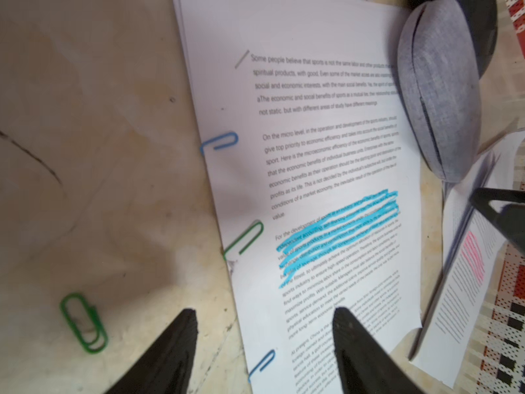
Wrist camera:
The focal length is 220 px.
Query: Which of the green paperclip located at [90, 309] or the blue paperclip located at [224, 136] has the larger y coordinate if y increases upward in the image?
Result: The blue paperclip.
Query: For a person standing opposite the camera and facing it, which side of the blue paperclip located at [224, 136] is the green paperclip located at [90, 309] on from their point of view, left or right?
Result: Right.
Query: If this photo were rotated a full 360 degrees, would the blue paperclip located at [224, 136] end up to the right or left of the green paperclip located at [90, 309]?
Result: Right.
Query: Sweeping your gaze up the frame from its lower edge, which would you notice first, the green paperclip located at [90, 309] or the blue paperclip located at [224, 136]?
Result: The green paperclip.
